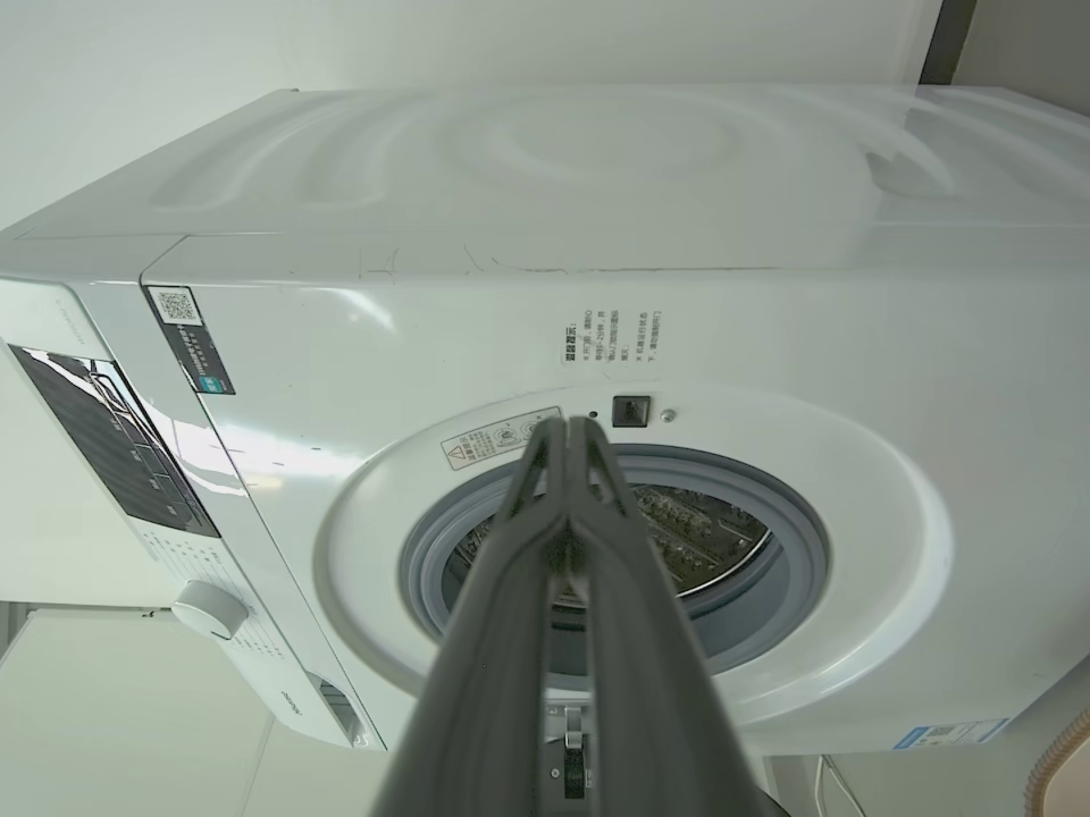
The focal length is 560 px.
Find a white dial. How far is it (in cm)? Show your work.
Position in the image: (208, 608)
Edges: (180, 596), (240, 626)
Apparent size = √((240 − 180)² + (626 − 596)²) = 67 px
True size ≈ 5.1 cm
Depth = focal length × true size / apparent size = 560 × 5.1 / 67 = 42.6 cm
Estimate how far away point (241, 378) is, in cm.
29.7
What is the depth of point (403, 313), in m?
0.271
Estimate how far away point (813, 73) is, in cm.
72.3
